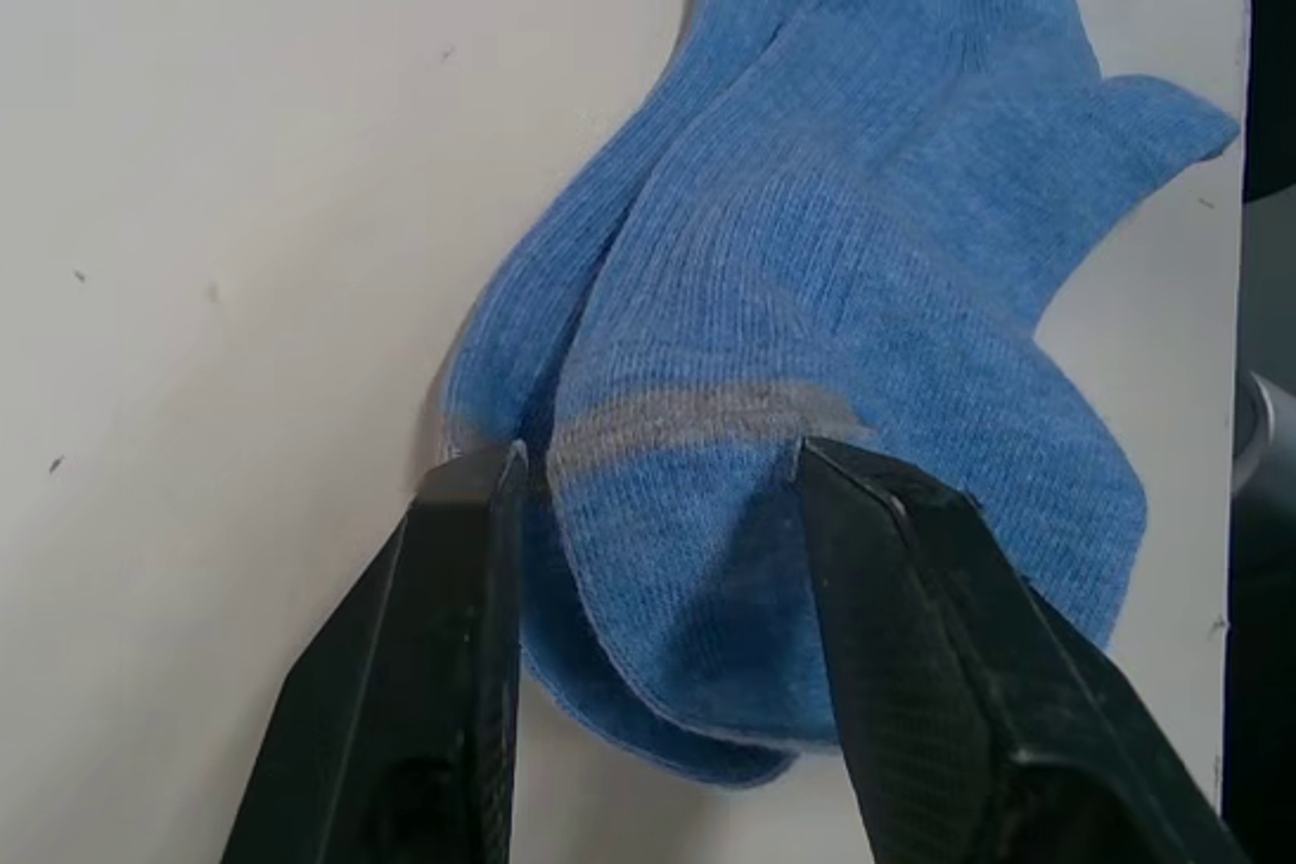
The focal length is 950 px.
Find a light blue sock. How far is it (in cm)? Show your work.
Pixel: (844, 254)
Endpoints: (616, 238), (1093, 414)
Span in the image = sqrt((1093 - 616)**2 + (414 - 238)**2) = 508 px
True span ~ 6.8 cm
Depth = focal length * true span / span in the image = 950 * 6.8 / 508 = 12.7 cm
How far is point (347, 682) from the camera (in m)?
0.065
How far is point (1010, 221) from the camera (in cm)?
16.4
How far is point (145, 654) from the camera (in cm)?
11.3
